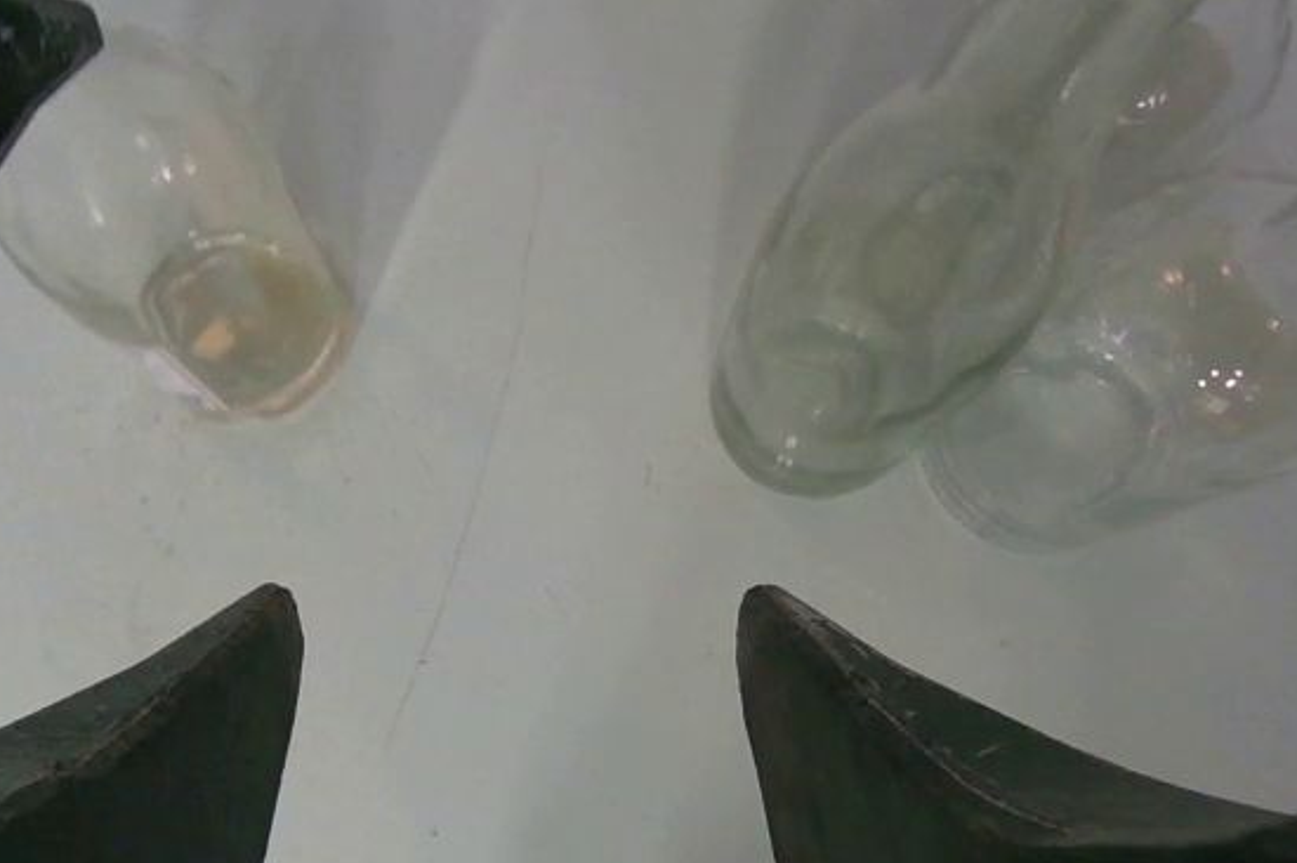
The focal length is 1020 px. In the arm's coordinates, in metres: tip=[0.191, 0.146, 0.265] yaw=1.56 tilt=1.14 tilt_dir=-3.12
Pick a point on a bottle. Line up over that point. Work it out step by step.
Bottle: pixel (1213, 357)
Spot straight below the gripper: (571, 695)
Gap right in the picture ≈ 0.178 m
Gap up in the picture ≈ 0.080 m
Picture right, in the arm's axes = (cos(yaw), sin(yaw)) = (cos(1.56), sin(1.56)) = (0.011, 1.000)
Picture up, in the arm's axes = (-sin(yaw), cos(yaw)) = (-1.000, 0.011)
Move = gap right · picture right + gap up · picture up = 0.178 · (0.011, 1.000) + 0.080 · (-1.000, 0.011) = (-0.078, 0.179) m
Goal = tip + move = (0.191, 0.146) + (-0.078, 0.179) = (0.113, 0.325) m
Distance to move = √((-0.078)² + 0.179²) = 0.195 m
Lined up before the move (within 0.02 m)? 0.195 ≥ 0.02, so no
